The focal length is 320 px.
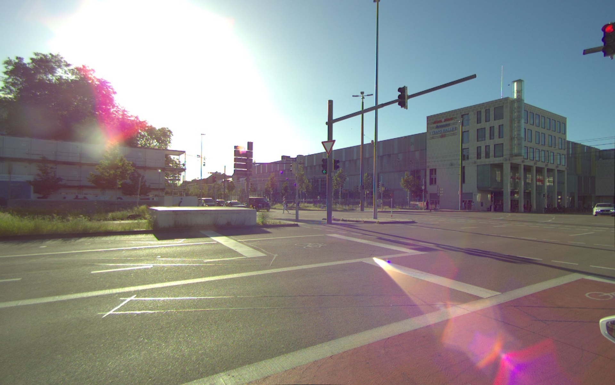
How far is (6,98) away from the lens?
4774cm

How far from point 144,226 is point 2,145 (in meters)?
39.5

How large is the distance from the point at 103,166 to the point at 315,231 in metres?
22.0

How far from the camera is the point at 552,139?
71317 mm

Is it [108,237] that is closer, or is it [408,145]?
[108,237]

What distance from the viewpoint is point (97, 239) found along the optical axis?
930cm

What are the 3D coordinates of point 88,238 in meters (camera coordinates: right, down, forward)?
(-6.56, 1.23, 9.33)

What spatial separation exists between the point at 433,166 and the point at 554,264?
2769 inches

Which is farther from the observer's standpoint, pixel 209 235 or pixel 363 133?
pixel 363 133

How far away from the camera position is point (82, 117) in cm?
5118

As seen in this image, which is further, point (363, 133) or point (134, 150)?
point (134, 150)

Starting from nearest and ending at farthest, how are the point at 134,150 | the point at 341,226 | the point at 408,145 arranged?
the point at 341,226
the point at 134,150
the point at 408,145

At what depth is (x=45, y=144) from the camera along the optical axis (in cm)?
3880

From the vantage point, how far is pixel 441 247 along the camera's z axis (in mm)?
8957

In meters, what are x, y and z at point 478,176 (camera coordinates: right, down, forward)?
(34.40, -3.62, 64.43)

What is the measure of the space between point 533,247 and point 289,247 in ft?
23.3

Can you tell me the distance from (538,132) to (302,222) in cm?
7317

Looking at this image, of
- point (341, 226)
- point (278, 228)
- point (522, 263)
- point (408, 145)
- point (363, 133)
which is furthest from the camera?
point (408, 145)

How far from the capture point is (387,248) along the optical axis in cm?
861

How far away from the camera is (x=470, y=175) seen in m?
65.5

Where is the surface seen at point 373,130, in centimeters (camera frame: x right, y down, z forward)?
(405, -391, 1998)

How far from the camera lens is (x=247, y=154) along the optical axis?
3303cm

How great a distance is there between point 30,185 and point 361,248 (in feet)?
145
